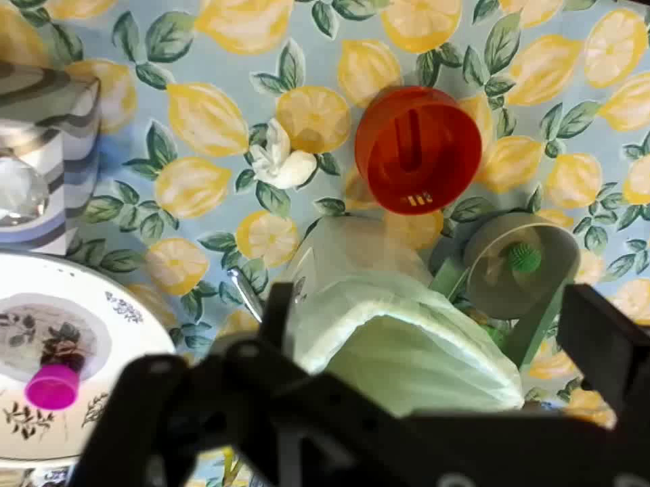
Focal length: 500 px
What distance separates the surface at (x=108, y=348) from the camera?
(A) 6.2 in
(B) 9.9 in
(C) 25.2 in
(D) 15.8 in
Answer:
(C) 25.2 in
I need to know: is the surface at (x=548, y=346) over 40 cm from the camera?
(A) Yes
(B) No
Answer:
(A) Yes
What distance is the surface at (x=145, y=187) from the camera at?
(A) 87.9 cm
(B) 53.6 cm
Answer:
(B) 53.6 cm
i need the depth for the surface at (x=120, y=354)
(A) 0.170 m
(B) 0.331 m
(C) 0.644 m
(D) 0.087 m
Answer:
(C) 0.644 m
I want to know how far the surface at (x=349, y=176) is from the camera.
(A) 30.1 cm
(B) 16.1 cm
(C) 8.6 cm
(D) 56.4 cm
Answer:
(D) 56.4 cm
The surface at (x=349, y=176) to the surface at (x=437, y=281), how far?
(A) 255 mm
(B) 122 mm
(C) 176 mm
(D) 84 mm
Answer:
(C) 176 mm
